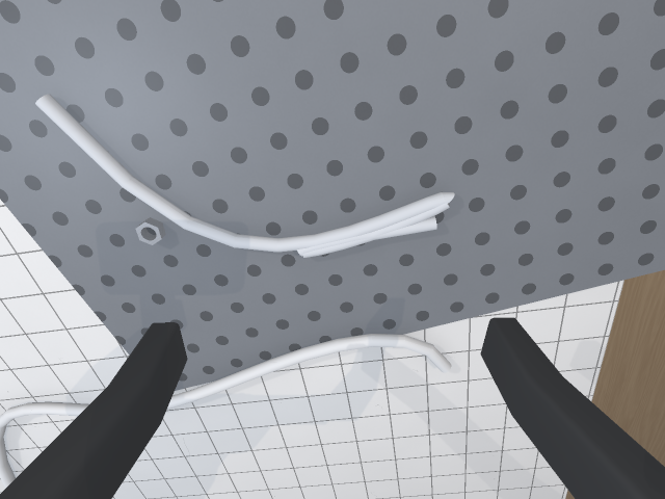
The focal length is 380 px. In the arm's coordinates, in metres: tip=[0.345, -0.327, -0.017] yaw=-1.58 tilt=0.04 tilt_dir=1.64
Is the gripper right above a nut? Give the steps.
Nut: at (147, 235)
Where the gripper would land: (336, 248)
Error right in the image ≈ -0.081 m
Error up in the image ≈ 0.007 m
Image right, in the arm's axes = (cos(yaw), sin(yaw)) = (cos(-1.58), sin(-1.58)) = (-0.009, -1.000)
Image up, in the arm's axes = (-sin(yaw), cos(yaw)) = (1.000, -0.009)
Move = error right · image right + error up · image up = -0.081 · (-0.009, -1.000) + 0.007 · (1.000, -0.009) = (0.008, 0.081) m
New position = tip + move = (0.345, -0.327) + (0.008, 0.081) = (0.353, -0.246) m
Distance to move = √(0.008² + 0.081²) = 0.081 m
Lined up (within 0.02 m)? 0.081 ≥ 0.02, so no
